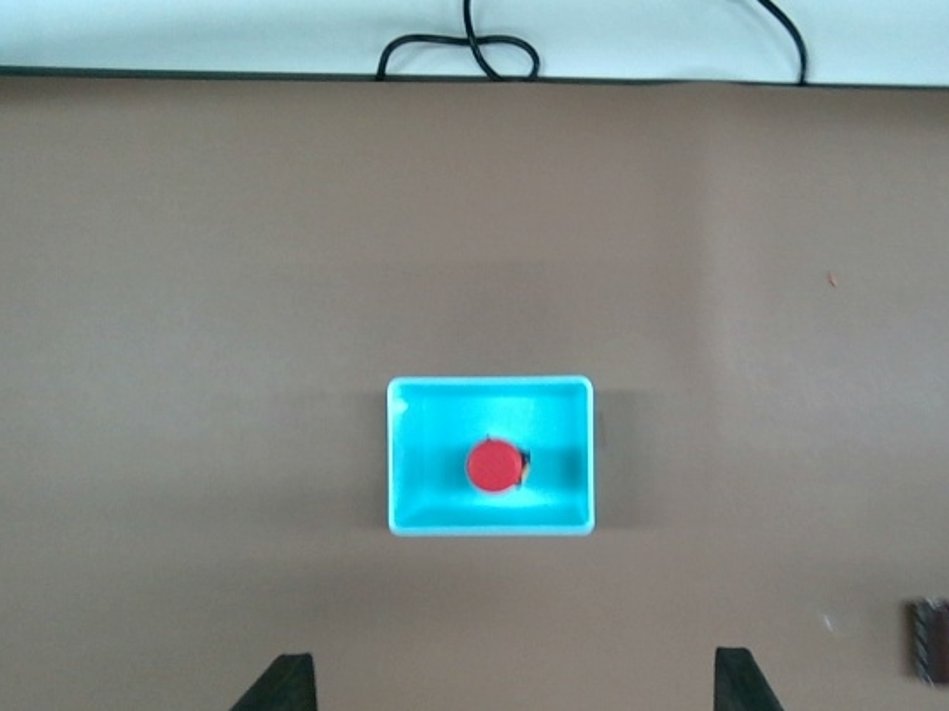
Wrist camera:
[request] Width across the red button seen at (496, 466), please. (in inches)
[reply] 1.6in
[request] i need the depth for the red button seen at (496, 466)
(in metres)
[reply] 0.465m
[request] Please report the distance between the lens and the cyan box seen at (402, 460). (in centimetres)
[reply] 49.6cm
